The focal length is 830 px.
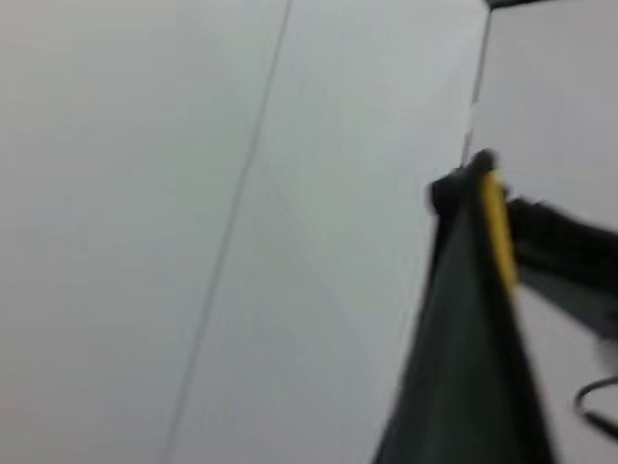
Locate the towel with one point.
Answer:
(468, 423)

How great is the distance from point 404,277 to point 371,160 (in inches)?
5.88

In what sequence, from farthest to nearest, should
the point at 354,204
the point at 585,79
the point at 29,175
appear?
the point at 585,79, the point at 354,204, the point at 29,175

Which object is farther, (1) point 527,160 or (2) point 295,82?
(1) point 527,160

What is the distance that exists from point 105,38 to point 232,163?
16.3 centimetres

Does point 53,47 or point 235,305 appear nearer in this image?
point 53,47

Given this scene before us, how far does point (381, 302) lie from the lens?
0.912m

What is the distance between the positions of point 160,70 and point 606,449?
0.627 metres

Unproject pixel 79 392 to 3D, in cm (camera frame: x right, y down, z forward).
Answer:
(-14.8, 10.4, 52.9)

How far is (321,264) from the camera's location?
31.75 inches

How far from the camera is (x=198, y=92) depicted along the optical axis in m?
0.652

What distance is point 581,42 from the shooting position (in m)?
1.110

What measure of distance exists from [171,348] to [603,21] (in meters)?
0.778

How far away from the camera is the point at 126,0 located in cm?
58.6

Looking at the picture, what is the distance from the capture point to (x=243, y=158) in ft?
2.302

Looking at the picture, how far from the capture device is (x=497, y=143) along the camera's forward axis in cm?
110.7

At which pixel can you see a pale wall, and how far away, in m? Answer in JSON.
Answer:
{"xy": [98, 180], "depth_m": 0.554}

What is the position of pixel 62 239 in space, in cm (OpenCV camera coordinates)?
(-15.8, 0.5, 52.3)

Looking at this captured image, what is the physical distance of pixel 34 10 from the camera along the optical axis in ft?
1.671
